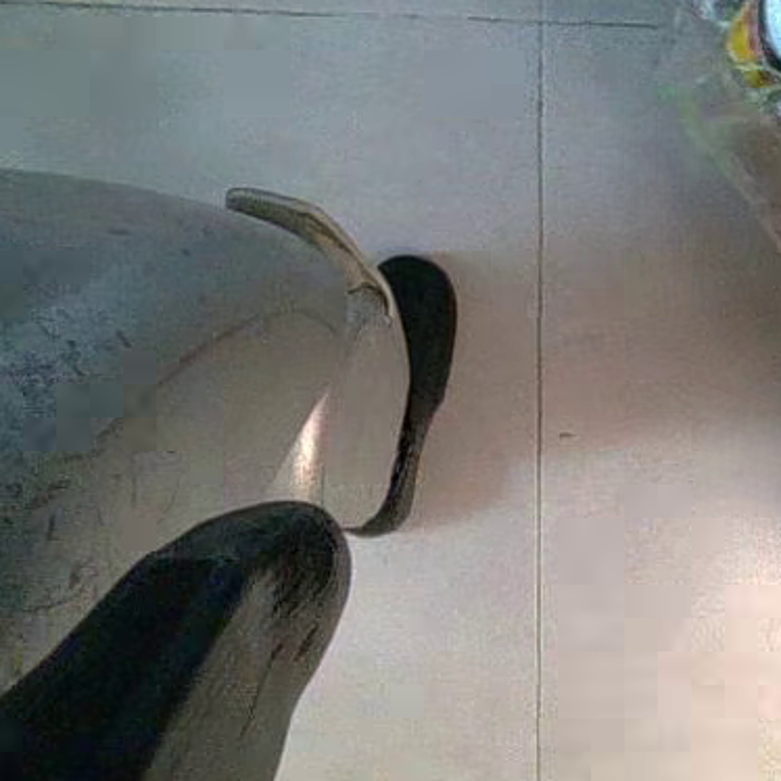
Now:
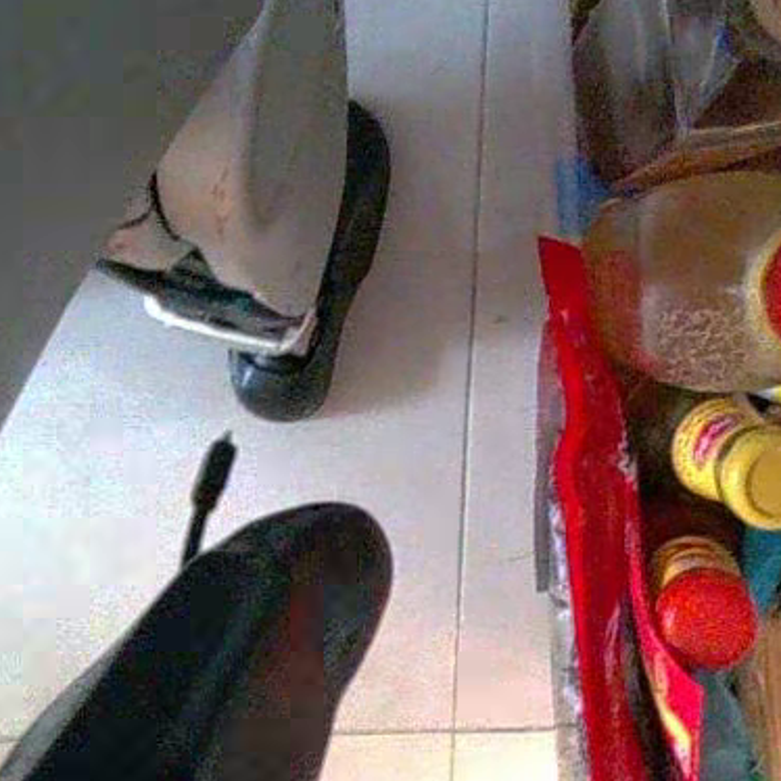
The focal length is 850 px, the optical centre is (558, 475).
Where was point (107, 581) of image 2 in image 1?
hidden
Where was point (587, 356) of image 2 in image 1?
moved
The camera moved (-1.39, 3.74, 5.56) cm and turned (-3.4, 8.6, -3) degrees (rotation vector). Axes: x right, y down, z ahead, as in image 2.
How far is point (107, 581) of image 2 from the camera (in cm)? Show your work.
Same point in image 1: hidden, so can't triangulate
Depth: about 61.1 cm
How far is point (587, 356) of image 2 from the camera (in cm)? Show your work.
Same point in image 1: it moved, so can't triangulate
Depth: about 31.3 cm
